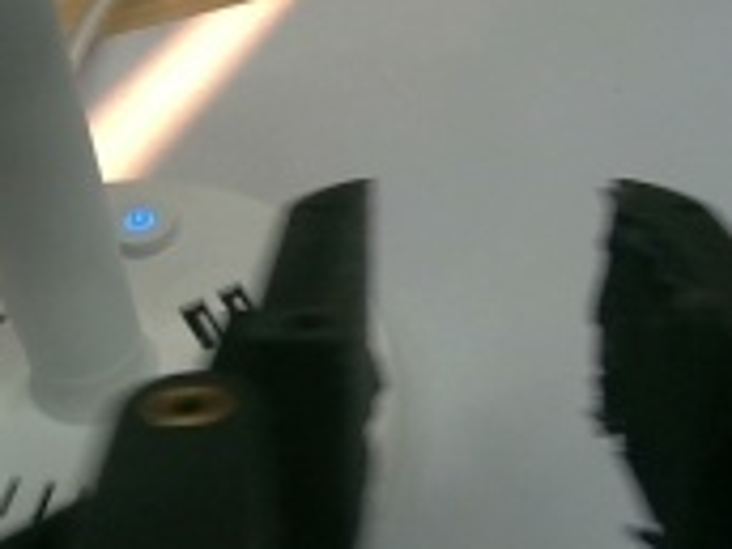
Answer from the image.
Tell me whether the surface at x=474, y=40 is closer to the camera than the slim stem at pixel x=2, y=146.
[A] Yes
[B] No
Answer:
[B] No
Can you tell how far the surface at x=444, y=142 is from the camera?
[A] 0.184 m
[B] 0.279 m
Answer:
[B] 0.279 m
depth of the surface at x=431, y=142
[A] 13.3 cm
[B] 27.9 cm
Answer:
[B] 27.9 cm
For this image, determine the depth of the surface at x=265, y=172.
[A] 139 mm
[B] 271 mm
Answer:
[B] 271 mm
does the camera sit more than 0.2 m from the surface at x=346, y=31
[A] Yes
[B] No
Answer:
[A] Yes
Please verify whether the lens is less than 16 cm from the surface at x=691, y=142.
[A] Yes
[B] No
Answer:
[B] No
